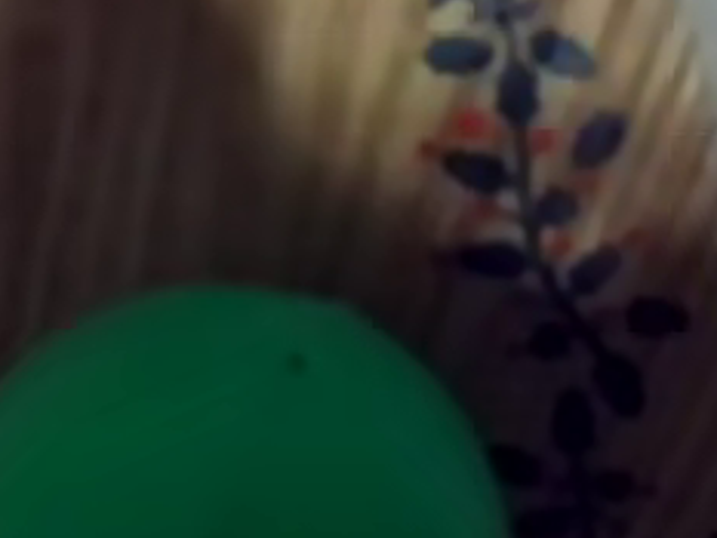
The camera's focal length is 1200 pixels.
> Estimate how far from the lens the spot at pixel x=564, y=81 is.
13.1 centimetres
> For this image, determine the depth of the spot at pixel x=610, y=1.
12.7 centimetres
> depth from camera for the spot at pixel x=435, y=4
12.9 centimetres
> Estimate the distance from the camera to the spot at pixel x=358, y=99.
13.4 centimetres
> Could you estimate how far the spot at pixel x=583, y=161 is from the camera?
13.4 centimetres
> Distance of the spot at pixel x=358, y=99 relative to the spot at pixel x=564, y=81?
2.3 centimetres
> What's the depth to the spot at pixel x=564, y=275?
13.9 centimetres
